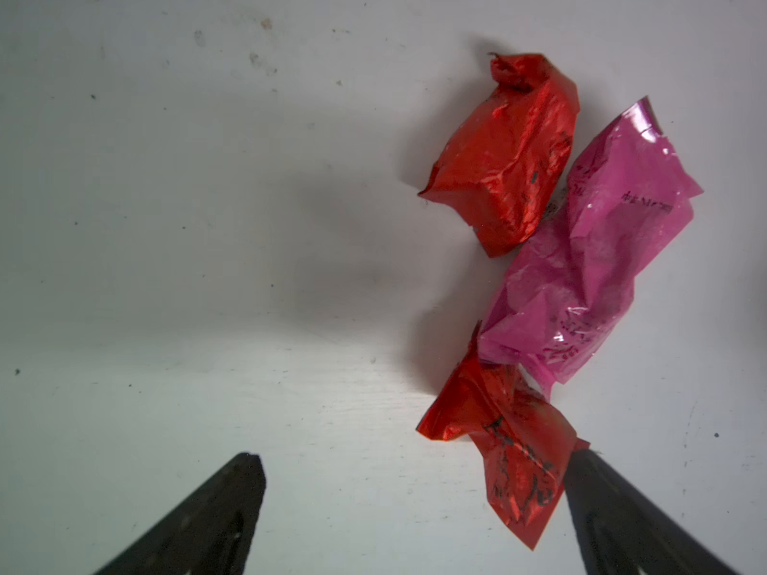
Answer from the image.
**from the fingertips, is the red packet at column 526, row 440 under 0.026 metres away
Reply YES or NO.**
NO

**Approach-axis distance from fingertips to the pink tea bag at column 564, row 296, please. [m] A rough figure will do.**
The pink tea bag at column 564, row 296 is 0.06 metres ahead.

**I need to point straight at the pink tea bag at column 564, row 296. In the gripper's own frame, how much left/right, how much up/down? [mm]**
The gripper should go 61 millimetres to the right and 23 millimetres up.

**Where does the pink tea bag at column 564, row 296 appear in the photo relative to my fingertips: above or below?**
The pink tea bag at column 564, row 296 appears above the fingertips in the photo.

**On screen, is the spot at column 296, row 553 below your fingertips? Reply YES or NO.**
YES.

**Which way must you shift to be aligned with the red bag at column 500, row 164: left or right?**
That's right.

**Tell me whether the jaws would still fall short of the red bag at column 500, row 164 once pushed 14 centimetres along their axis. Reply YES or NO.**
NO

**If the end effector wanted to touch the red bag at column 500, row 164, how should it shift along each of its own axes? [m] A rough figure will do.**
The fingertips will meet the red bag at column 500, row 164 after a gripper-frame move of 0.03 metres to the right, 0.07 metres up and 0.07 metres forward.

